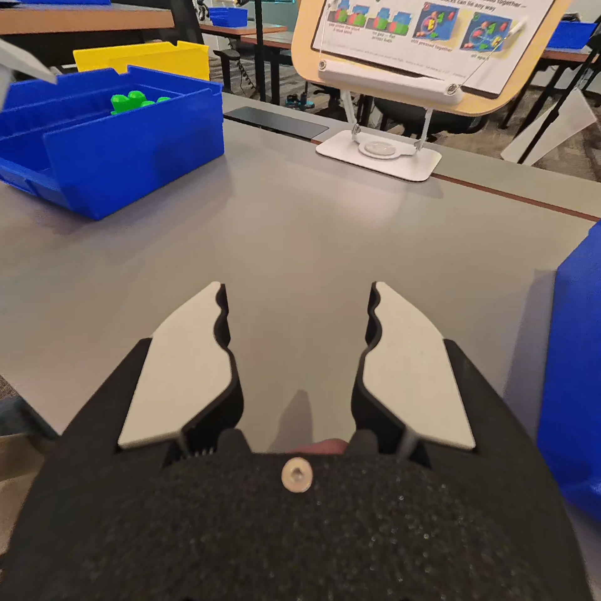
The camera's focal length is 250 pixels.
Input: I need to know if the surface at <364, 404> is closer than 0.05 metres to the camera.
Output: No
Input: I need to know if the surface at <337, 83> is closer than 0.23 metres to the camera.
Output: No
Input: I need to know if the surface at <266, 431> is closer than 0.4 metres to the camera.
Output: Yes
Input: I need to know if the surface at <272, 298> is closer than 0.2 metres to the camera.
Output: No
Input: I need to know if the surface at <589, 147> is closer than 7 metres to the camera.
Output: Yes
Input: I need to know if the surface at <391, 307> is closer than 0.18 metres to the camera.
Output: Yes
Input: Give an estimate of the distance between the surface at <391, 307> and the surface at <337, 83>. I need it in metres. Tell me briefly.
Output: About 0.453 metres, straight-line.
